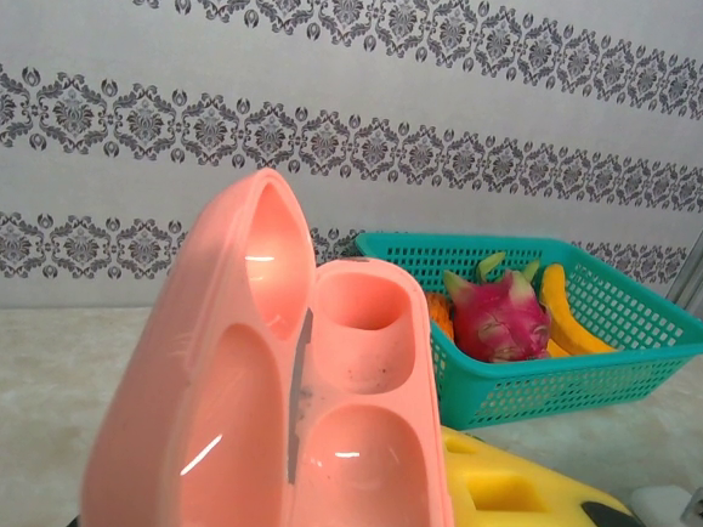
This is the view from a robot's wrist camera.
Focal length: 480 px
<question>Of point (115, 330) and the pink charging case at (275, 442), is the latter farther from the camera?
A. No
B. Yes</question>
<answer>A.</answer>
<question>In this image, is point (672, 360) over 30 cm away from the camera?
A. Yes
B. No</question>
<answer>A.</answer>
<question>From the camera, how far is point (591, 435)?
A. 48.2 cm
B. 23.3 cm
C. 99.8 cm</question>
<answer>A.</answer>
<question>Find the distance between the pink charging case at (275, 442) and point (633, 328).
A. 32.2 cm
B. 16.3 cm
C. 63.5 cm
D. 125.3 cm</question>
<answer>C.</answer>
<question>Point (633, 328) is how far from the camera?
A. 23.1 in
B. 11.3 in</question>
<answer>A.</answer>
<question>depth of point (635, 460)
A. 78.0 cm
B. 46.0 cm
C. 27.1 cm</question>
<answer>B.</answer>
